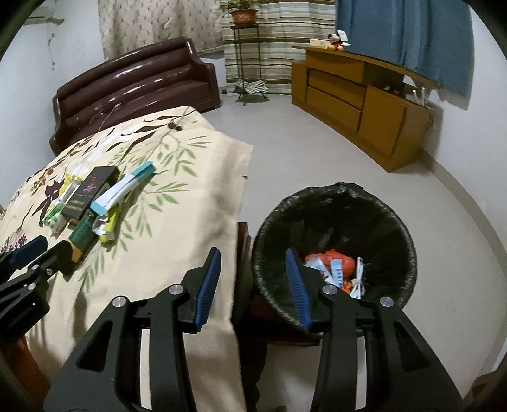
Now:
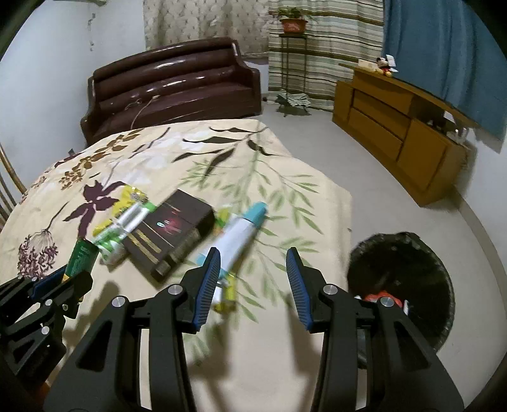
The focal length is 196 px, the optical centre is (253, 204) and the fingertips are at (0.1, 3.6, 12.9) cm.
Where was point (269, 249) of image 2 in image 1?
[149, 195]
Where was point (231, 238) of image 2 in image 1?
[116, 188]
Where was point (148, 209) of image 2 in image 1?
[79, 185]
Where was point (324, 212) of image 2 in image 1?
[205, 161]
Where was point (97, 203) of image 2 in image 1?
[53, 195]
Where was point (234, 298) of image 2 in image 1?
[113, 233]
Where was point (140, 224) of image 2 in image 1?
[72, 195]
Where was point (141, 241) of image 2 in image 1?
[70, 205]
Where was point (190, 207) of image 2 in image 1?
[104, 172]
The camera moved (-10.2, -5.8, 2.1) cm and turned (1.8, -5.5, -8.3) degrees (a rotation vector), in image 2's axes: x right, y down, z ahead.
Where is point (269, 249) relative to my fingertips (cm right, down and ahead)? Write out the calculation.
Same point in image 1: (149, 195)
Lens distortion: too large to triangulate
Depth by eye: about 17.1 cm
Right of the camera = (x - centre x) * depth / focal length = (269 - 253) * 17.1 / 196 = 1.4 cm
Down from the camera = (y - centre y) * depth / focal length = (249 - 204) * 17.1 / 196 = 3.9 cm
Offset = (right, down, depth) - fingertips = (1.4, 3.9, 17.1) - (0.1, 3.6, 12.9) = (1.3, 0.3, 4.2) cm
Between the fingers? no
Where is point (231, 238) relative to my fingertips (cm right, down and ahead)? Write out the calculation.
Same point in image 1: (116, 188)
Lens distortion: too large to triangulate
Depth by eye: about 15.5 cm
Right of the camera = (x - centre x) * depth / focal length = (231 - 253) * 15.5 / 196 = -1.7 cm
Down from the camera = (y - centre y) * depth / focal length = (238 - 204) * 15.5 / 196 = 2.7 cm
Offset = (right, down, depth) - fingertips = (-1.7, 2.7, 15.5) - (0.1, 3.6, 12.9) = (-1.8, -0.9, 2.6) cm
Between the fingers? no
